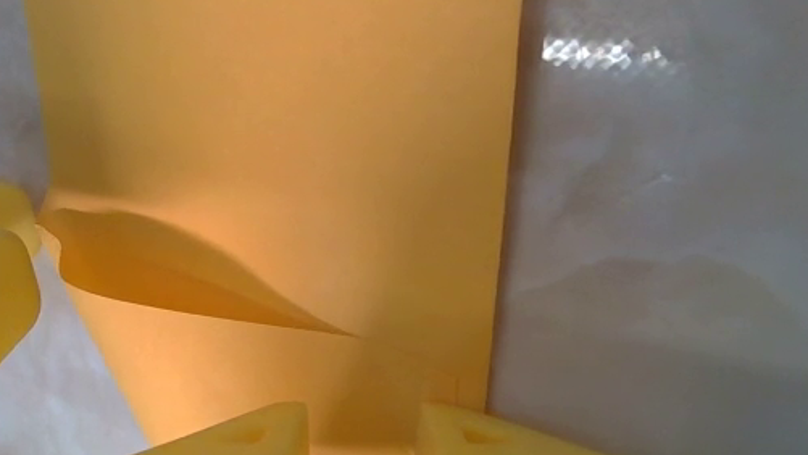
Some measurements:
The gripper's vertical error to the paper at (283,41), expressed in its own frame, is 5.2 centimeters up.
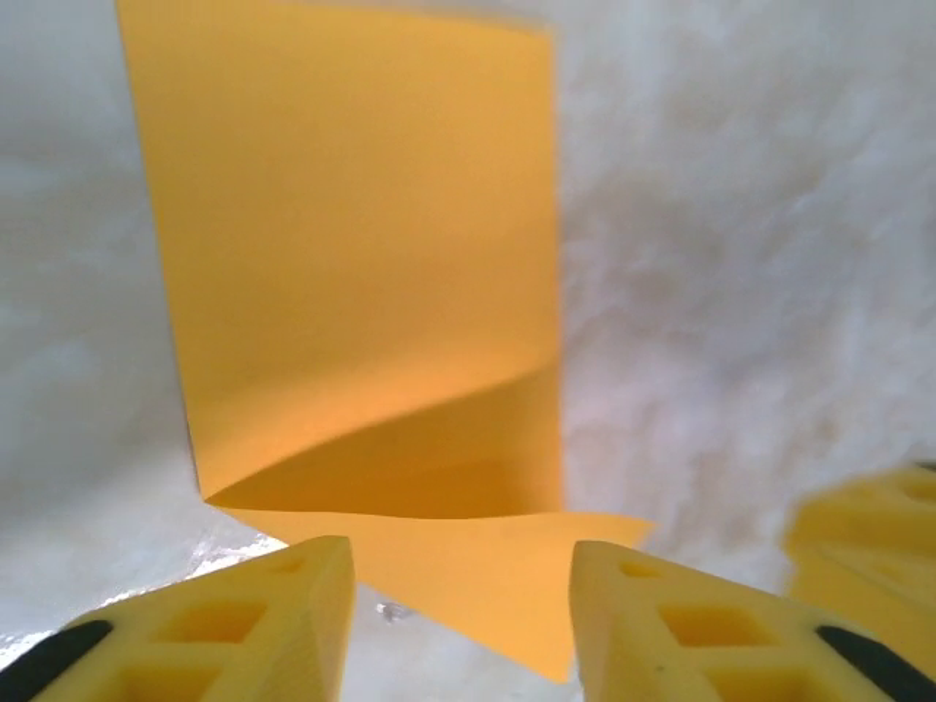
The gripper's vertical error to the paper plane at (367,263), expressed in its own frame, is 3.4 centimeters up.
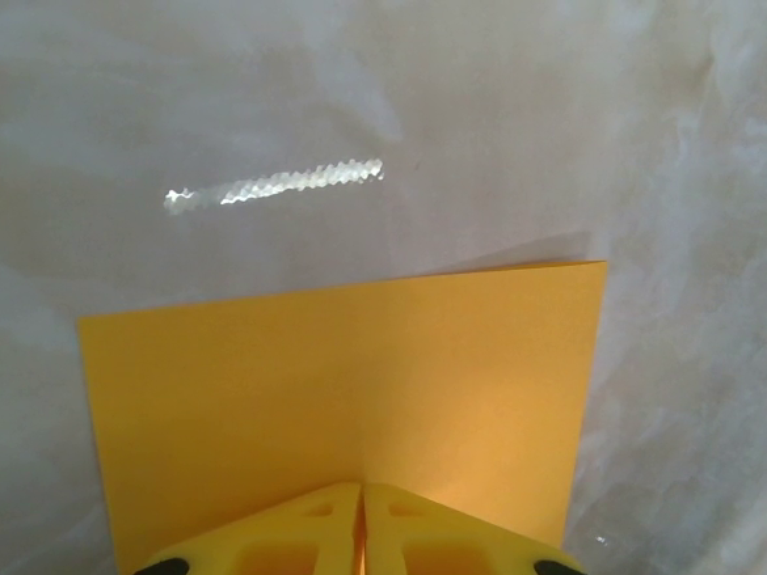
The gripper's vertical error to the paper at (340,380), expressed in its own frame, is 2.7 centimeters up.
